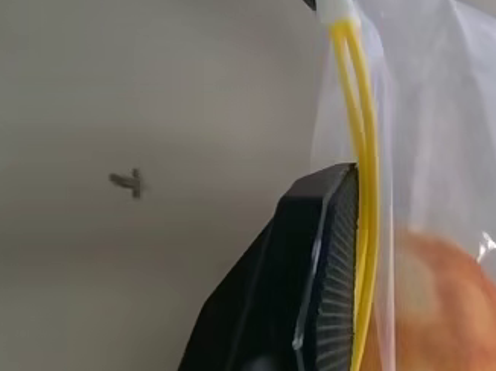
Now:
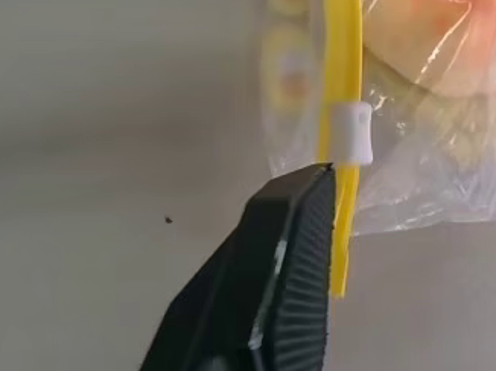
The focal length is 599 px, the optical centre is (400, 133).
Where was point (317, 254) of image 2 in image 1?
on the gripper
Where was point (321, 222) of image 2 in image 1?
on the gripper
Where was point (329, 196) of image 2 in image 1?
on the gripper
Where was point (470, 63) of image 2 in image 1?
out of view
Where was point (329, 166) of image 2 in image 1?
on the gripper
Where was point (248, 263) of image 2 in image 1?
on the gripper
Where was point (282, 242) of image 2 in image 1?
on the gripper
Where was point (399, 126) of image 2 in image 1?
out of view
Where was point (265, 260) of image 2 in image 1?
on the gripper
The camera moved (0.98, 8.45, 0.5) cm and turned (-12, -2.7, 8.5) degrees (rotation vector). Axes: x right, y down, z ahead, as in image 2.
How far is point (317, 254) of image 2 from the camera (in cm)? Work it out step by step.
Match in image 1: it moves with the camera, so can't triangulate
Depth ≈ 8.3 cm
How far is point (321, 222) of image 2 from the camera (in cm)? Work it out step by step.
Match in image 1: it moves with the camera, so can't triangulate
Depth ≈ 9.0 cm
